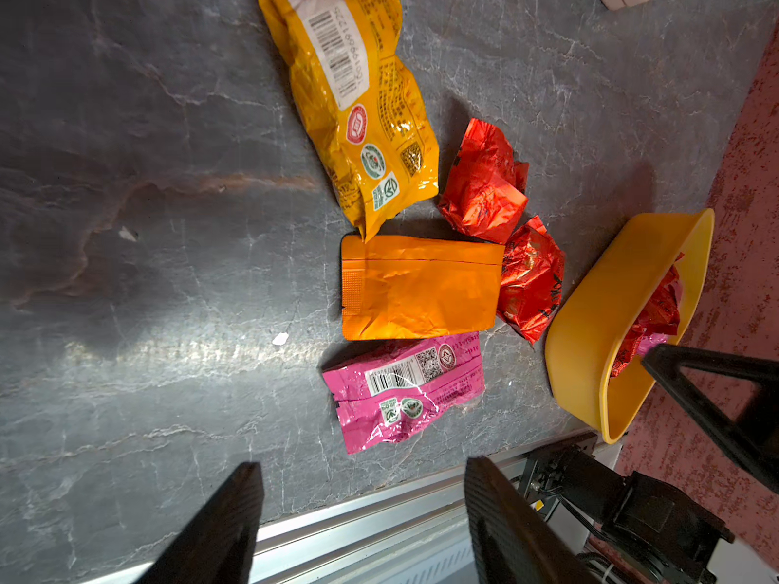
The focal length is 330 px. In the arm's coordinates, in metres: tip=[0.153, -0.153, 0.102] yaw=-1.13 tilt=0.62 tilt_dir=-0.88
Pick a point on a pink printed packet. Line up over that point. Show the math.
Pink printed packet: pixel (395, 388)
Where the gripper would land: (260, 344)
Error right in the image ≈ 0.069 m
Error up in the image ≈ -0.037 m
Image right, in the arm's axes = (cos(yaw), sin(yaw)) = (cos(-1.13), sin(-1.13)) = (0.427, -0.904)
Image up, in the arm's axes = (-sin(yaw), cos(yaw)) = (0.904, 0.427)
Move = error right × image right + error up × image up = 0.069 × (0.427, -0.904) + (-0.037) × (0.904, 0.427) = (-0.004, -0.078) m
New position = tip + move = (0.153, -0.153) + (-0.004, -0.078) = (0.149, -0.231) m
Length of the move = √((-0.004)² + (-0.078)²) = 0.078 m
Lined up to begin with (within 0.02 m)? 0.078 ≥ 0.02, so no
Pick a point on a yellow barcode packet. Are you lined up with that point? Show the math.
Yellow barcode packet: pixel (353, 86)
Where the gripper would land: (260, 344)
Error right in the image ≈ 0.038 m
Error up in the image ≈ 0.108 m
Image right, in the arm's axes = (cos(yaw), sin(yaw)) = (cos(-1.13), sin(-1.13)) = (0.427, -0.904)
Image up, in the arm's axes = (-sin(yaw), cos(yaw)) = (0.904, 0.427)
Move = error right × image right + error up × image up = 0.038 × (0.427, -0.904) + 0.108 × (0.904, 0.427) = (0.114, 0.012) m
New position = tip + move = (0.153, -0.153) + (0.114, 0.012) = (0.267, -0.141) m
Length of the move = √(0.114² + 0.012²) = 0.115 m
Lined up (within 0.02 m)? 0.115 ≥ 0.02, so no
